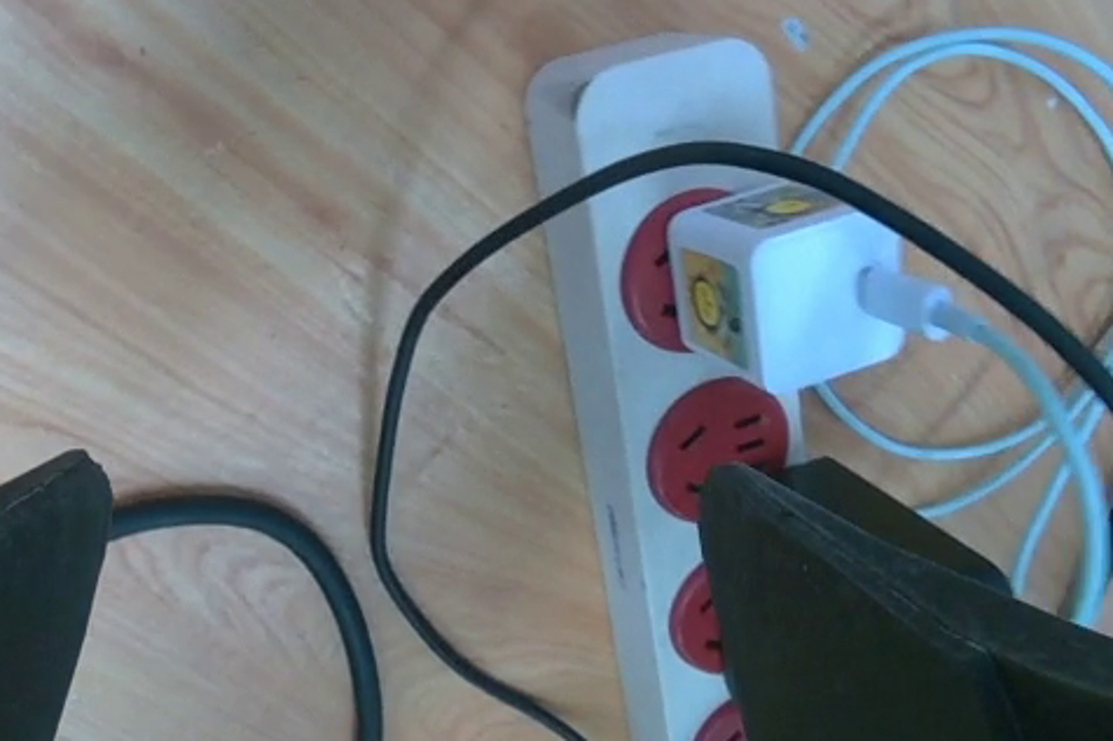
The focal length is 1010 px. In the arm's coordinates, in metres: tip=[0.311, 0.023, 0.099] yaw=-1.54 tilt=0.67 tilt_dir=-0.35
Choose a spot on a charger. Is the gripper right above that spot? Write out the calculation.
Charger: pixel (784, 274)
Where the gripper would land: (302, 327)
Gap right in the picture ≈ 0.078 m
Gap up in the picture ≈ 0.023 m
Picture right, in the arm's axes = (cos(yaw), sin(yaw)) = (cos(-1.54), sin(-1.54)) = (0.031, -1.000)
Picture up, in the arm's axes = (-sin(yaw), cos(yaw)) = (1.000, 0.031)
Move = gap right · picture right + gap up · picture up = 0.078 · (0.031, -1.000) + 0.023 · (1.000, 0.031) = (0.025, -0.077) m
Goal = tip + move = (0.311, 0.023) + (0.025, -0.077) = (0.336, -0.054) m
Length of the move = √(0.025² + (-0.077)²) = 0.081 m
Lined up (within 0.02 m)? 0.081 ≥ 0.02, so no
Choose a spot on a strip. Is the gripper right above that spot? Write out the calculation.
Strip: pixel (620, 478)
Where the gripper would land: (302, 327)
Gap right in the picture ≈ 0.072 m
Gap up in the picture ≈ -0.035 m
Picture right, in the arm's axes = (cos(yaw), sin(yaw)) = (cos(-1.54), sin(-1.54)) = (0.031, -1.000)
Picture up, in the arm's axes = (-sin(yaw), cos(yaw)) = (1.000, 0.031)
Move = gap right · picture right + gap up · picture up = 0.072 · (0.031, -1.000) + (-0.035) · (1.000, 0.031) = (-0.033, -0.073) m
Goal = tip + move = (0.311, 0.023) + (-0.033, -0.073) = (0.278, -0.050) m
Length of the move = √((-0.033)² + (-0.073)²) = 0.080 m
Lined up (within 0.02 m)? 0.080 ≥ 0.02, so no
